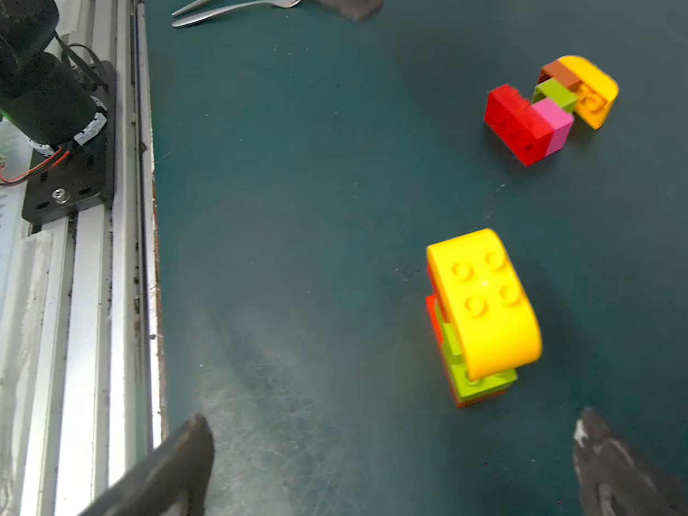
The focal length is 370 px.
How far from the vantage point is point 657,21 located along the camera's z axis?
36.1cm

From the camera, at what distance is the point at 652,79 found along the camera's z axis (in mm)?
326

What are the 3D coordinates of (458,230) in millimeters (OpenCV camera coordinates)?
(93, -20, 286)

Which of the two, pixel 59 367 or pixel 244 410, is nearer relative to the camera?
pixel 244 410

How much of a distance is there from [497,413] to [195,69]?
44.5cm

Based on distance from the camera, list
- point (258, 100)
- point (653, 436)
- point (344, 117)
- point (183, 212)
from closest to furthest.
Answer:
1. point (653, 436)
2. point (183, 212)
3. point (344, 117)
4. point (258, 100)

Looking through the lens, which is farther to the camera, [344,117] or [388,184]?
[344,117]

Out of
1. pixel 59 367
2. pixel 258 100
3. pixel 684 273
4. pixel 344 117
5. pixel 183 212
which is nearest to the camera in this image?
pixel 684 273

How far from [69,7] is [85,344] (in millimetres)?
485

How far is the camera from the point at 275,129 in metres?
0.37

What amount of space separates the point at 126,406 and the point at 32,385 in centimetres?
7.3

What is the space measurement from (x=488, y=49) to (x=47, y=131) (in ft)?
1.43

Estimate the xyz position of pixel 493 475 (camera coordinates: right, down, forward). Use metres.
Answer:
(0.087, 0.116, 0.213)

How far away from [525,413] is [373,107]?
28.2 cm

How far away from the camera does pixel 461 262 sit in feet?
0.58

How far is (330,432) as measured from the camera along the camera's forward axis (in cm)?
23.8

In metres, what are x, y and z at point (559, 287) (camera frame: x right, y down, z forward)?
(0.156, 0.020, 0.252)

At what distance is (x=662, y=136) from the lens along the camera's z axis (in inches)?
11.60

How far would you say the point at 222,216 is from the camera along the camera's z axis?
32.8 cm

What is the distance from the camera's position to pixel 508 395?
0.750ft

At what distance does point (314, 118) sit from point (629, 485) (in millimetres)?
354

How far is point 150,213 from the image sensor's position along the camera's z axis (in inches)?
13.45

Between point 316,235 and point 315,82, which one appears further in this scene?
point 315,82
